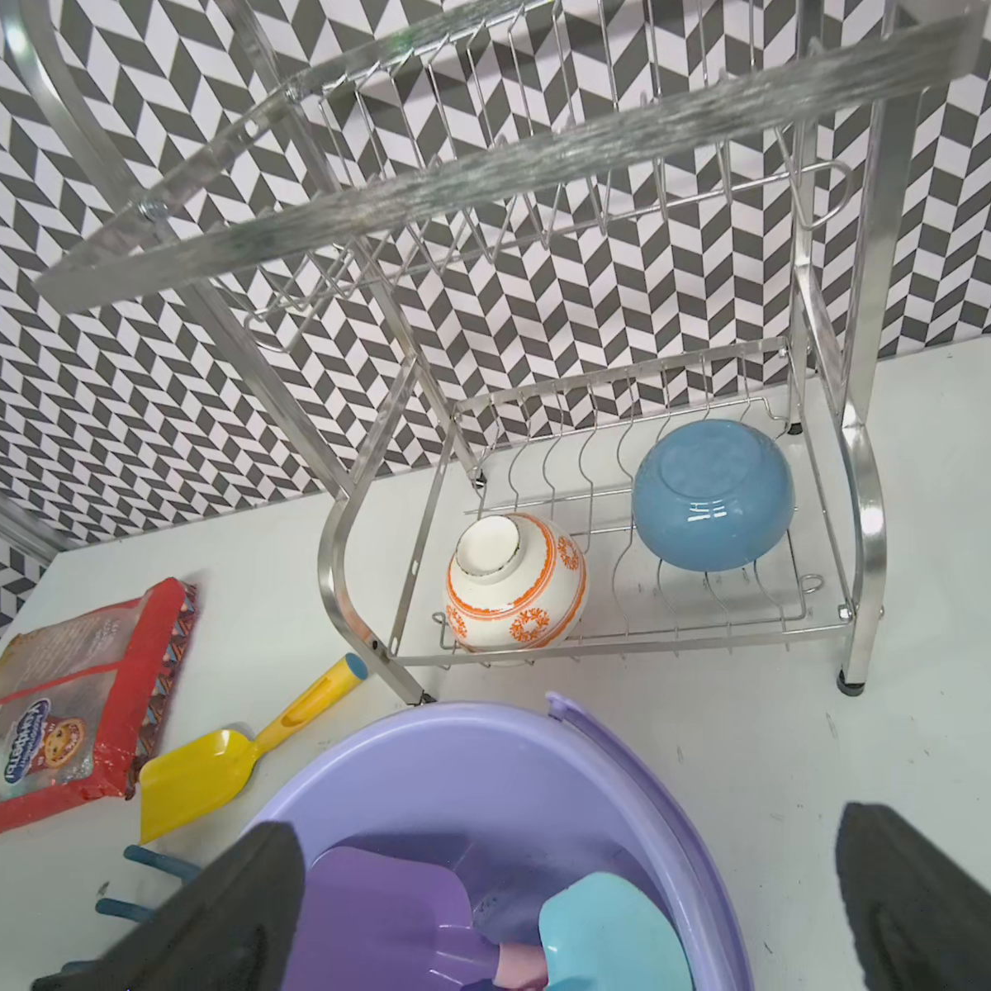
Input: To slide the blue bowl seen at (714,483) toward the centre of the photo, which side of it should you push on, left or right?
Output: right
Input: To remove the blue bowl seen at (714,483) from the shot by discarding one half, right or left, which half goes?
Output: right
